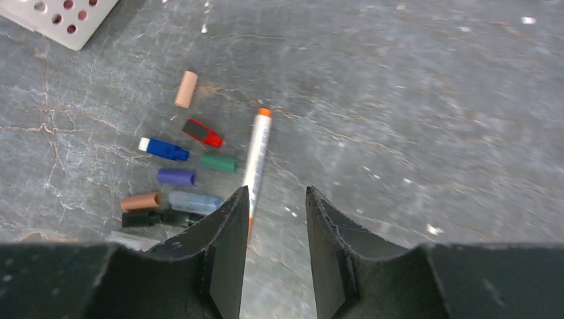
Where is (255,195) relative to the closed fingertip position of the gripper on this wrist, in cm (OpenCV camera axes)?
(-2.0, 1.4, 9.8)

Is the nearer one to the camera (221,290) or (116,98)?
(221,290)

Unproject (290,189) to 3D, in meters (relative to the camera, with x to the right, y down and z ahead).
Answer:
(0.008, 0.025, 0.248)

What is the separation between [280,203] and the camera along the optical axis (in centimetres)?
24.7

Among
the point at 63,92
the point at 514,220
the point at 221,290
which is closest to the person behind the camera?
the point at 221,290

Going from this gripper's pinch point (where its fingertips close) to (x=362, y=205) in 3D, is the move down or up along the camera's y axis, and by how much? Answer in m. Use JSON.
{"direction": "down", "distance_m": 0.022}

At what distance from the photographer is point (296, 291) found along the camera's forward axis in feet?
0.791

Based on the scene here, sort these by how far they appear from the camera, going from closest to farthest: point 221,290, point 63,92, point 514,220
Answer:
point 221,290 < point 514,220 < point 63,92

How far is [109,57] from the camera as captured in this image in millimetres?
261

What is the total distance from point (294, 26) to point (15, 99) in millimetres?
263

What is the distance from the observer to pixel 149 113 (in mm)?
256

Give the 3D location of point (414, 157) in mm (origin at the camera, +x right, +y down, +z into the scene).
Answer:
(115, -3, 246)

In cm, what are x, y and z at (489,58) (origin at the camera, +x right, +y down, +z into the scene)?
(18.4, -9.0, 25.1)

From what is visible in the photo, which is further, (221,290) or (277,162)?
(277,162)

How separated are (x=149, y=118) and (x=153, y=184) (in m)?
0.059

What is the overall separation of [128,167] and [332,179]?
0.180 meters

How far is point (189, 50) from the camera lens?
0.259 metres

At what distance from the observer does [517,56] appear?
25.0 cm

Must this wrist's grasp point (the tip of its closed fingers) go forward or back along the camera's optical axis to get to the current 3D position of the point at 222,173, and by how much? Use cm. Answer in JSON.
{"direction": "forward", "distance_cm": 10.1}

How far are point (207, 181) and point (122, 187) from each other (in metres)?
0.077

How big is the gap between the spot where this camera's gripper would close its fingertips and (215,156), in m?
0.111

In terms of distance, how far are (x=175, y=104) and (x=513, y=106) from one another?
29.5 centimetres

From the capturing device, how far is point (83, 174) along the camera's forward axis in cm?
25.4

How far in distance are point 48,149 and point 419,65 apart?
340 millimetres

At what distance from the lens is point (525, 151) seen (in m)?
0.244

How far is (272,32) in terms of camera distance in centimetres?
25.8
